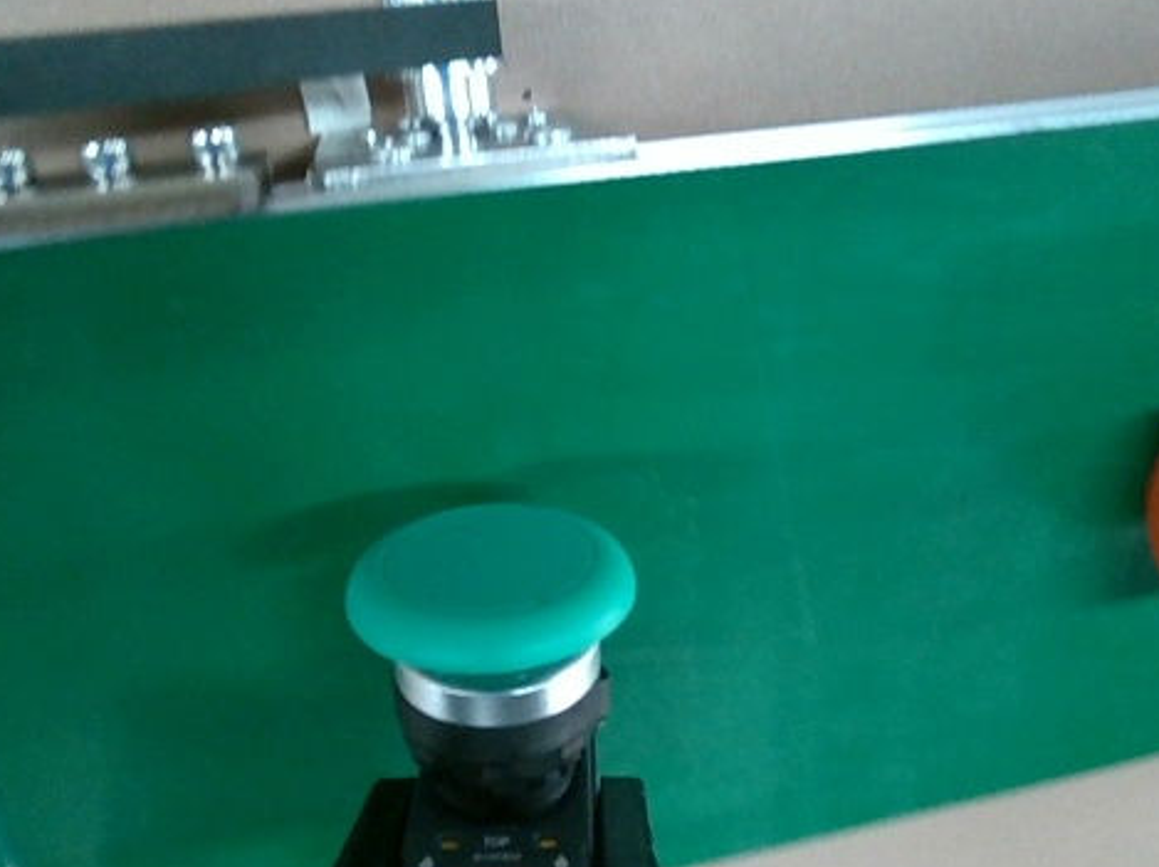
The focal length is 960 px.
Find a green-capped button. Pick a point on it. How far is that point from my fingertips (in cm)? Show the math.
Where the fingertips would meet: pixel (508, 834), depth: about 16.4 cm
Green-capped button: pixel (488, 591), depth: about 13.3 cm
Forward = object depth - fingertip depth = 13.3 - 16.4 = -3.1 cm
Right of the fingertips: about -0.1 cm
Down from the fingertips: about -4.6 cm
Distance = sqrt(forward^2 + right^2 + down^2) = sqrt((-3.1)^2 + (-0.1)^2 + (-4.6)^2) = 5.5 cm
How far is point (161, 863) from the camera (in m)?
0.18
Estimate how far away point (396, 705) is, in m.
0.14
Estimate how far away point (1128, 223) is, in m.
0.16
